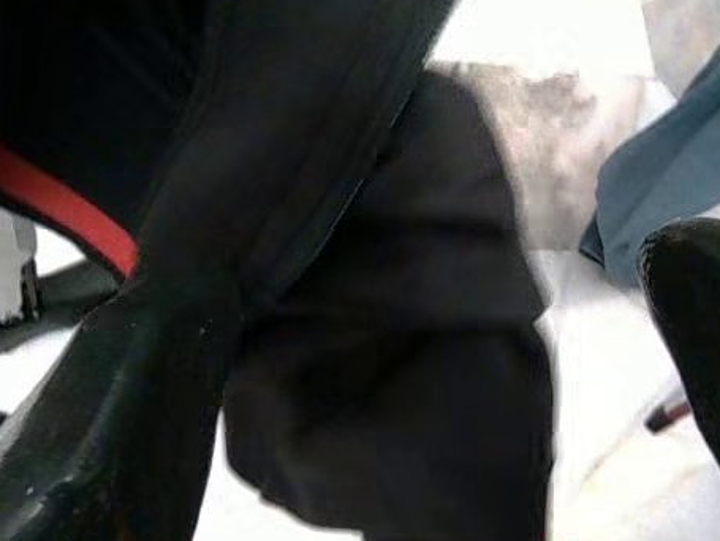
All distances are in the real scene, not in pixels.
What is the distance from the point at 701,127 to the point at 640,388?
15.74 inches

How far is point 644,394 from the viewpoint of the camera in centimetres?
82.0

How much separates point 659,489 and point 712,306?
82.5cm

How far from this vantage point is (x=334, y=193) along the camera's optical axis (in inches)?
4.11

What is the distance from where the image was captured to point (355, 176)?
10.4 cm

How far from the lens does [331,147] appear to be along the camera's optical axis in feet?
0.334

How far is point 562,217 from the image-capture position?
2.870 feet

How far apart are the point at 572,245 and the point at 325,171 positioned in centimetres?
81.8

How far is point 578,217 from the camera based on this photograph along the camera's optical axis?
34.60 inches

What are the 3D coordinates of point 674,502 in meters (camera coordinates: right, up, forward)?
(0.401, -0.295, 0.784)

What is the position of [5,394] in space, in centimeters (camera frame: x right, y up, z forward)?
(-38.2, -13.4, 68.8)

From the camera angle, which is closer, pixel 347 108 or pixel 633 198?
pixel 347 108

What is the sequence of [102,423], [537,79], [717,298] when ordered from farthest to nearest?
1. [537,79]
2. [717,298]
3. [102,423]

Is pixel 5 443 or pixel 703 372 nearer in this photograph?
pixel 5 443

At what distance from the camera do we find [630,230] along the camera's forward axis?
66.6cm

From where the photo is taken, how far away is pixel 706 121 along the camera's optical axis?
0.540 m

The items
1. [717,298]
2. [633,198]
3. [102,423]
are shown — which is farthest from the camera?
[633,198]

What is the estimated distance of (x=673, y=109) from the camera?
0.582 metres

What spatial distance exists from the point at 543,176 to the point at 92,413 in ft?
2.910

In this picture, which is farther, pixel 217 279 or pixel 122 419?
pixel 217 279

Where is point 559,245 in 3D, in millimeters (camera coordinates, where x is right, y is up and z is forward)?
(272, 34, 863)

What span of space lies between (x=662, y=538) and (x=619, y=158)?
474mm
